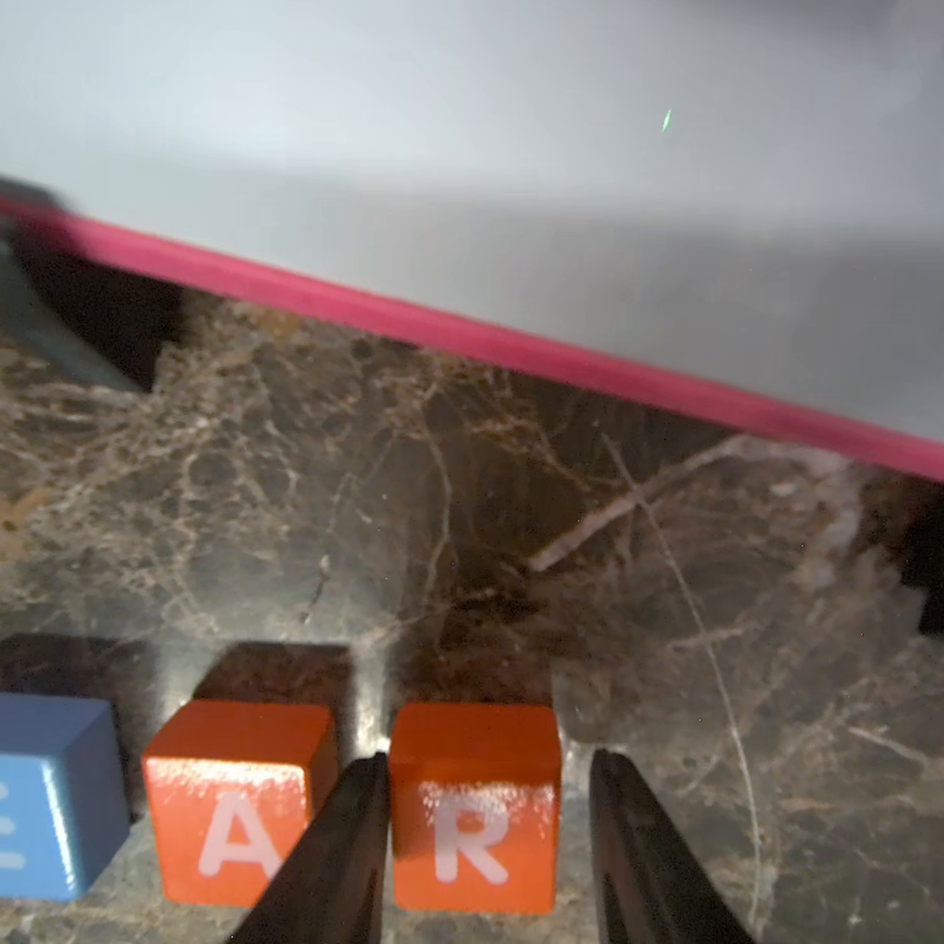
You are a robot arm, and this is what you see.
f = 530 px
What lateral offset separates the cube located at (8, 765) from the gripper's fingertips? Reply in plain English.
Just about 8 cm left.

In the hand cam, gripper up or down to aim squarely at the block located at (474, 758)? Reply in plain English.
The gripper should go up.

